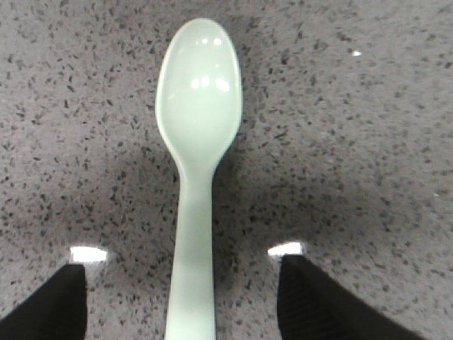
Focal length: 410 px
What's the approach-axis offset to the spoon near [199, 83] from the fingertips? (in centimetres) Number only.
6.3
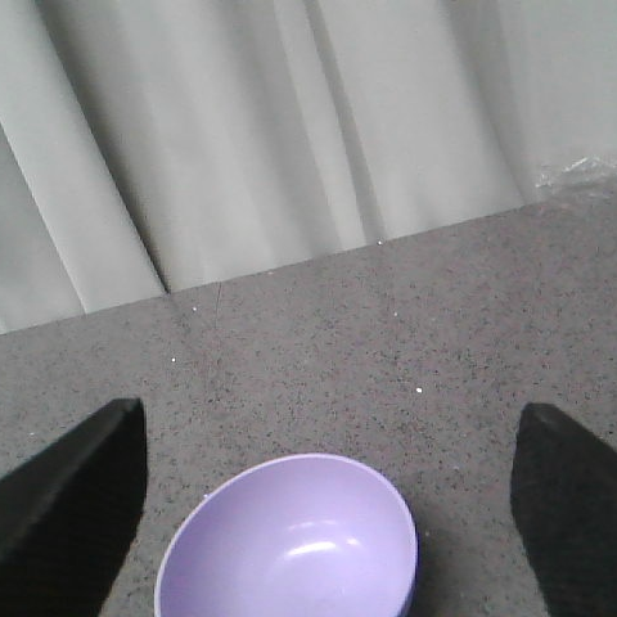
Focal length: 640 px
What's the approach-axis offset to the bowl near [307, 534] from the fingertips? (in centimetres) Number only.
19.7
